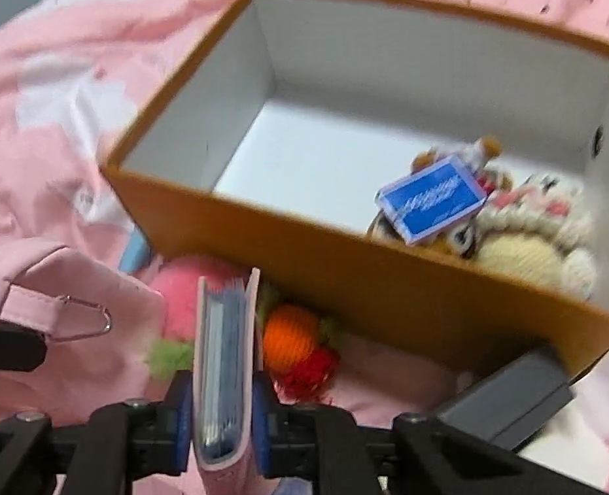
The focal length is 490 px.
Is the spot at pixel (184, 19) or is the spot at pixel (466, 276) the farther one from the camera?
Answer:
the spot at pixel (184, 19)
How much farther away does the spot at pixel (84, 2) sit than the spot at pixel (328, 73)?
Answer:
111 millimeters
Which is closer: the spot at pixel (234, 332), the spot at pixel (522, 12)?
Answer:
the spot at pixel (234, 332)
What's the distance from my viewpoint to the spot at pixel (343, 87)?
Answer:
424 millimeters
